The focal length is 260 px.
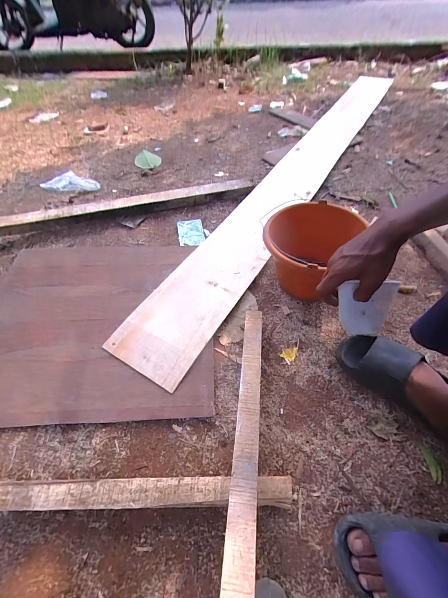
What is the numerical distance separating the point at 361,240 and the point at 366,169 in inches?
36.59

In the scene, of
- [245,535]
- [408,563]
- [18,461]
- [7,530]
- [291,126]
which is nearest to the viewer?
[408,563]

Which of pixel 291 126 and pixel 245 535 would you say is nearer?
pixel 245 535

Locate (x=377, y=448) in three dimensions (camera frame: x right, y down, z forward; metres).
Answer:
(0.284, 0.277, 0.484)

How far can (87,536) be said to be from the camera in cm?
42.3

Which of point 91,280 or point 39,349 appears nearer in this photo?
point 39,349

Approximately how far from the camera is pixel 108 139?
53.20 inches

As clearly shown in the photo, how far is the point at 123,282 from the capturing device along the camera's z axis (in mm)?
732

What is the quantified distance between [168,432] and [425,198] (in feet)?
1.890

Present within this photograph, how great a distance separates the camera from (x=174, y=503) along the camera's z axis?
40.0cm

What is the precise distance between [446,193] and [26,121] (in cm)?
204.2

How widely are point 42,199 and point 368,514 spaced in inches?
52.52

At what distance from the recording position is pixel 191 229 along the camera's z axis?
0.876 metres

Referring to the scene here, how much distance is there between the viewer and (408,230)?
35.4cm

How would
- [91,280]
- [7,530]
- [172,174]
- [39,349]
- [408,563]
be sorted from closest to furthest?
[408,563] → [7,530] → [39,349] → [91,280] → [172,174]

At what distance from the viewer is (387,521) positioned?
39.4cm

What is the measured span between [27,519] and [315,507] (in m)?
0.480

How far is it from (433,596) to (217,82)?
7.942 feet

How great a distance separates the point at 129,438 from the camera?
1.668 feet

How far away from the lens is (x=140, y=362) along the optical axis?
1.915ft

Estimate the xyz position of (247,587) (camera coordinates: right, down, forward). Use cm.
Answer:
(2.6, 32.2, 29.2)

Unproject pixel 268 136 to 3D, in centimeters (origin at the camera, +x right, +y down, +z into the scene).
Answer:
(23.5, -84.7, 136.7)

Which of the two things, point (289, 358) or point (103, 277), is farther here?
point (103, 277)
